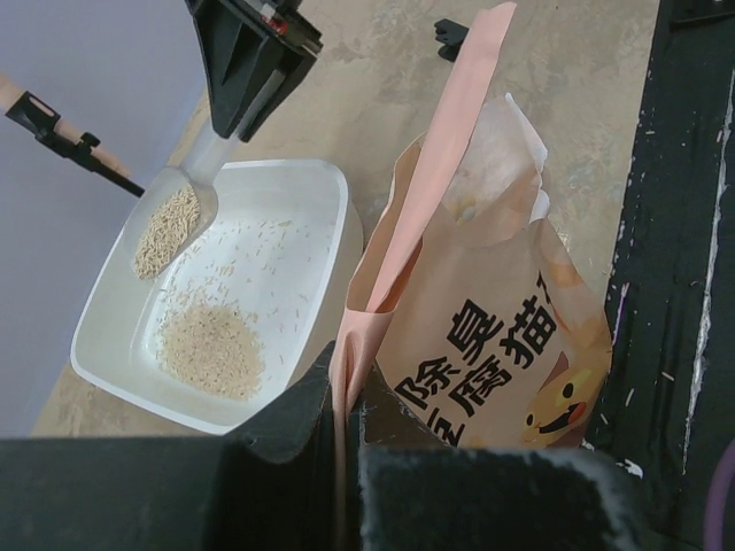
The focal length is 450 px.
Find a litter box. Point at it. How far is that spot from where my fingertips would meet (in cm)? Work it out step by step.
Where the fingertips would meet: pixel (350, 353), depth ≈ 14.8 cm
Litter box: pixel (287, 230), depth ≈ 54.3 cm
Forward = object depth − fingertip depth = 54.3 − 14.8 = 39.5 cm
Right of the fingertips ≈ -9.8 cm
Down from the fingertips ≈ -8.4 cm
Distance = √(forward² + right² + down²) = √(39.5² + (-9.8)² + (-8.4)²) = 41.6 cm
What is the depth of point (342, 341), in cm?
9.8
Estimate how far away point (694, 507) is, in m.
0.266
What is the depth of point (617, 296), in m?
0.337
